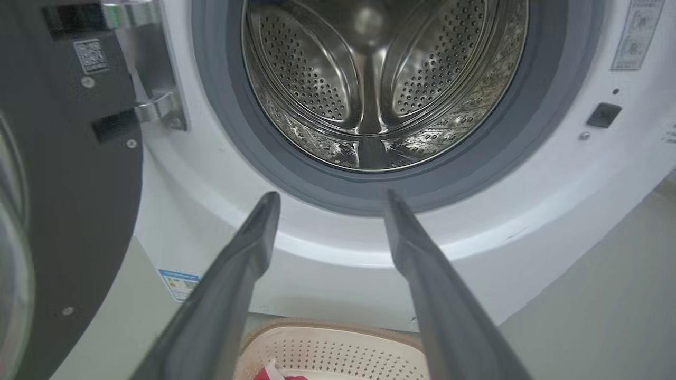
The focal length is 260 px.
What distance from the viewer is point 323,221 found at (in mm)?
346

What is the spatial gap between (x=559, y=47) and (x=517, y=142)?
3.42 inches

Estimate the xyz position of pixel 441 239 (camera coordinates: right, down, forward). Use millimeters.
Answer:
(140, 78, 350)

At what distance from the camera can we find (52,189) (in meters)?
0.17

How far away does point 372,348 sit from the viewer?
390mm

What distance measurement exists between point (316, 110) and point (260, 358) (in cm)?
55.5

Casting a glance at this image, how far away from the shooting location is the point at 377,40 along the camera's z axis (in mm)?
609

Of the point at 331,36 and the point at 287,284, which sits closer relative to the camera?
the point at 287,284

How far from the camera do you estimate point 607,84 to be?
0.702ft

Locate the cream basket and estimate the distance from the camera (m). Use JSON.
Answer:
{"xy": [338, 343], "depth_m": 0.396}

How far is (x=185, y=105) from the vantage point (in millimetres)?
256

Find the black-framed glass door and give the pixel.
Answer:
(58, 184)

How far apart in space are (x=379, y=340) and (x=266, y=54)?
0.62 meters

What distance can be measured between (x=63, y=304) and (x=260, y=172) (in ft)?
0.68

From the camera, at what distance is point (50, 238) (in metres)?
0.18

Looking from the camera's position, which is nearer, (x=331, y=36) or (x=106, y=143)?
(x=106, y=143)

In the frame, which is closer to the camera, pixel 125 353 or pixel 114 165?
pixel 114 165

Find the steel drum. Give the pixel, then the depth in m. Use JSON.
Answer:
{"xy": [370, 78], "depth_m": 0.656}

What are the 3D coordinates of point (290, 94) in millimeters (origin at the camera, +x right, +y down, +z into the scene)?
(-121, -223, 653)

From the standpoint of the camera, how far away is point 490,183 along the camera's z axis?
0.28 meters
